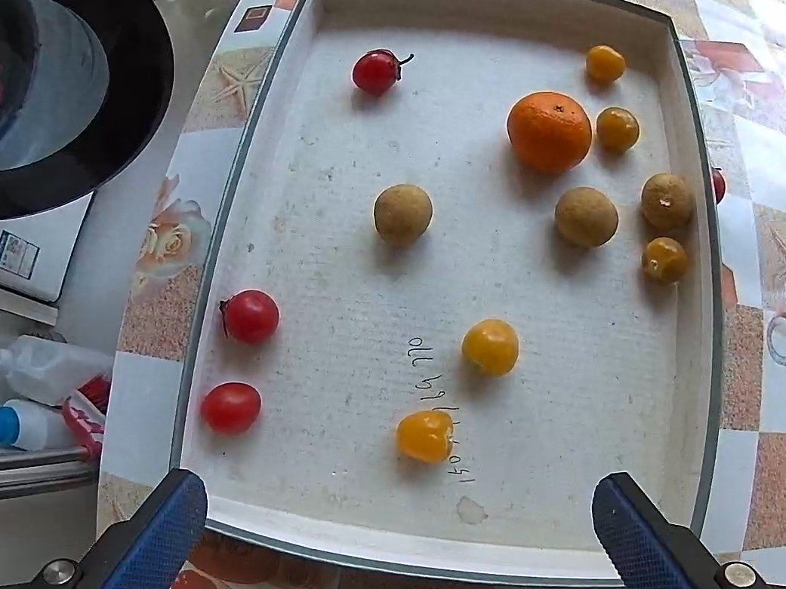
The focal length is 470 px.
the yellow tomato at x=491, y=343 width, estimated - 2.2 cm.
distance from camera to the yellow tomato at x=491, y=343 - 17.4 cm.
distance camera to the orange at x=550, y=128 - 17.6 cm.
